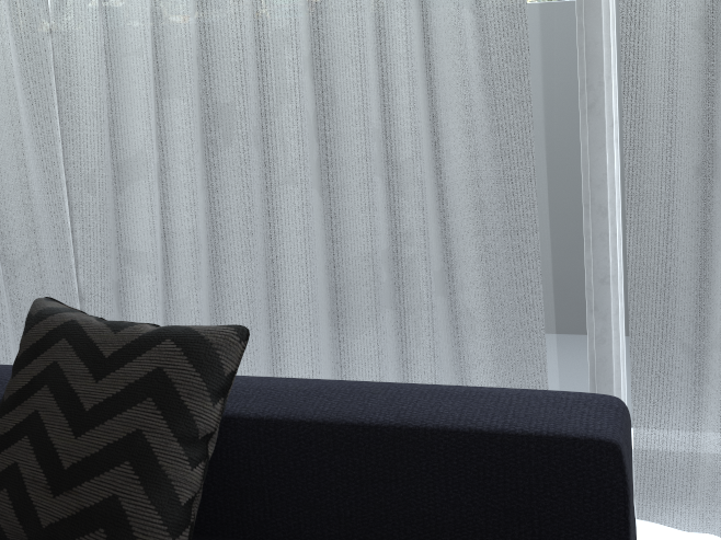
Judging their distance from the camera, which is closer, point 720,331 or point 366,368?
point 720,331

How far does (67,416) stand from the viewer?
153cm

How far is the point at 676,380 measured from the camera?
77.9 inches

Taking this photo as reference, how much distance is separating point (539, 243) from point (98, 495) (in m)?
1.01

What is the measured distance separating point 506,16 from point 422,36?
177 mm

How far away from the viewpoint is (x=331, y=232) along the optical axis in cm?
212

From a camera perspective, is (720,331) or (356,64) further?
(356,64)

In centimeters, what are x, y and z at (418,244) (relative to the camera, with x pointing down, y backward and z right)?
(-6, -213, 13)

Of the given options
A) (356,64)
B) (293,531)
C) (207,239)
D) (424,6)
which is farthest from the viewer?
(207,239)

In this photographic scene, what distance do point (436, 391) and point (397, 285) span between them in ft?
1.82

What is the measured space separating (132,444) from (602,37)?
1204 millimetres

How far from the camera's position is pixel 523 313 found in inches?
82.1

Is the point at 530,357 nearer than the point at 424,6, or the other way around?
the point at 424,6

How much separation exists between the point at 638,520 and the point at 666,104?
0.91 m

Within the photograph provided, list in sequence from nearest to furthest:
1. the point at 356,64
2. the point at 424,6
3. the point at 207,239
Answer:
1. the point at 424,6
2. the point at 356,64
3. the point at 207,239

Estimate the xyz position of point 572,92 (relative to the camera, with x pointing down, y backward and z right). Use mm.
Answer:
(-377, -2031, 454)

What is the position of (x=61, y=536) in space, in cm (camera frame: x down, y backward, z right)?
(38, -147, -43)

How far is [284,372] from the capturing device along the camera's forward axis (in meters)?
2.27

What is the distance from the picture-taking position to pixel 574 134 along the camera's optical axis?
2.05 metres

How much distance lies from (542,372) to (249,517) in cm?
77

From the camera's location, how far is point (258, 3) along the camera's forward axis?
2.05 meters

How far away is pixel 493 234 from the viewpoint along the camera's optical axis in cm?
207

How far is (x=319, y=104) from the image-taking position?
2044 mm
